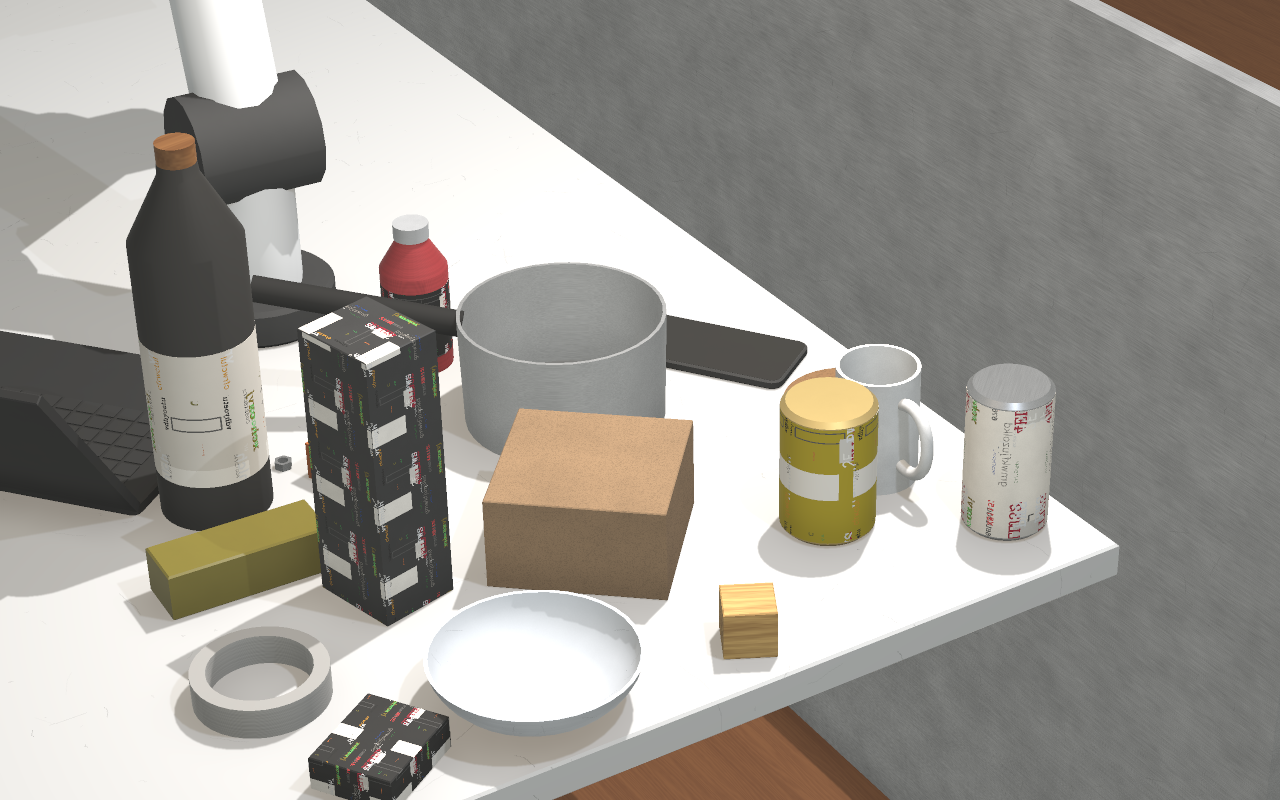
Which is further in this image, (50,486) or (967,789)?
(967,789)

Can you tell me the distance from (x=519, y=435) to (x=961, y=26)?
0.59m

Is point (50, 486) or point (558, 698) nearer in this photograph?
point (558, 698)

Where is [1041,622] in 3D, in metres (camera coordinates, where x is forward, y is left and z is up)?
(2.507, -0.371, -0.206)

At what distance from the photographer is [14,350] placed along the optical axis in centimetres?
231.6

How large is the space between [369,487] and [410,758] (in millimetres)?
216

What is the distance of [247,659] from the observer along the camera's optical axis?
76.29 inches

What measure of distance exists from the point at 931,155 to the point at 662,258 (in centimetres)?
26.0

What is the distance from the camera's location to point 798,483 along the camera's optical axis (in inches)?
80.00

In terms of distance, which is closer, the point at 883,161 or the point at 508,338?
the point at 508,338

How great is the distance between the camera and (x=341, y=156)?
2656 millimetres

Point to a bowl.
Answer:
(534, 661)

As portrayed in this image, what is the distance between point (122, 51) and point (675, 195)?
609 mm

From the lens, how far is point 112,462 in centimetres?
215.6

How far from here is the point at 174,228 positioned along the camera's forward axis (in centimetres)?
197.0

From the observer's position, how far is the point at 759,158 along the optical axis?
2.71m

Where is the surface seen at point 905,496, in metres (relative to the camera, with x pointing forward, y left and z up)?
(2.112, -0.207, -0.075)

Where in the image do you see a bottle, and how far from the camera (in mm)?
(198, 346), 2007 mm

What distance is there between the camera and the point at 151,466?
2.15 meters
